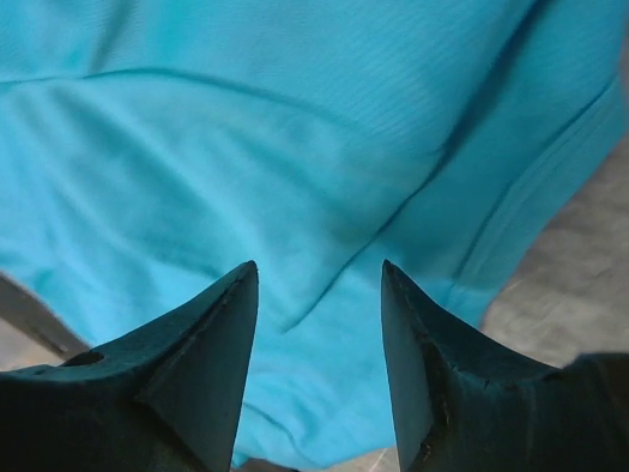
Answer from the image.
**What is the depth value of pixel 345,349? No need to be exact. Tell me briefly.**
From the lens, pixel 345,349 is about 22 centimeters away.

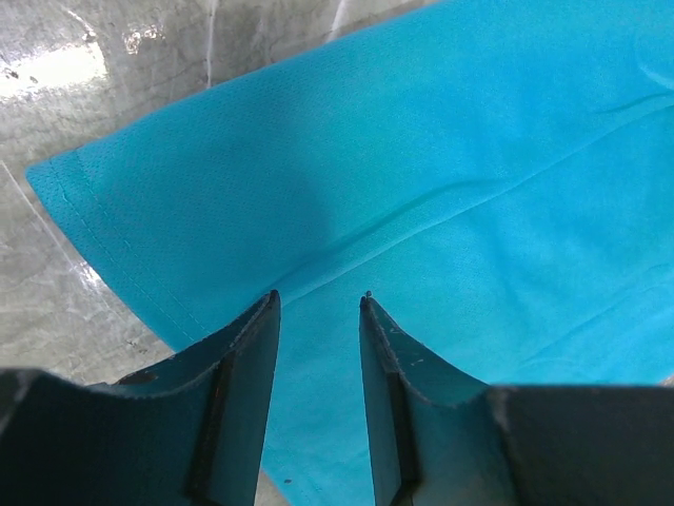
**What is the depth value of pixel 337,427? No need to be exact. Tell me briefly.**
From the lens, pixel 337,427 is about 24 centimeters away.

